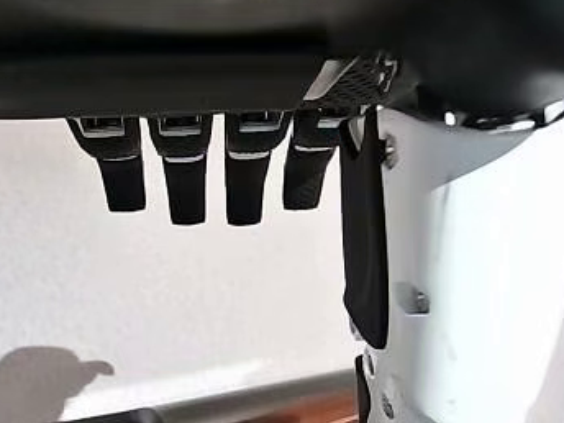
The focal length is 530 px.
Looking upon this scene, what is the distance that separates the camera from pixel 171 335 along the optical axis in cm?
63.1

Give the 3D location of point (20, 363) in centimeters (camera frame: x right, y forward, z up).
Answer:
(-27.3, 51.7, -15.8)

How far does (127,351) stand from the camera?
0.59 metres

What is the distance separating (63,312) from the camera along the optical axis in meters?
0.57

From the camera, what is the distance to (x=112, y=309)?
606 millimetres

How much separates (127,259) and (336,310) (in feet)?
1.07

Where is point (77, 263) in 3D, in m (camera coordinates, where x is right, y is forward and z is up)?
(-0.246, 0.612, -0.061)

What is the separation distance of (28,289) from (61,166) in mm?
180

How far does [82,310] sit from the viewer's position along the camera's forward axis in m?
0.58

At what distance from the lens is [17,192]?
61.5 centimetres

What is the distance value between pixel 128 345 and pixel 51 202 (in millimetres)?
203

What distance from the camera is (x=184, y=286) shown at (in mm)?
678

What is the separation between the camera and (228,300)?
704mm

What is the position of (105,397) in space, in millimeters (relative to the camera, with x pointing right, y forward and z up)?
(-192, 548, -203)

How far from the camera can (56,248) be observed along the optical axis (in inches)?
23.86
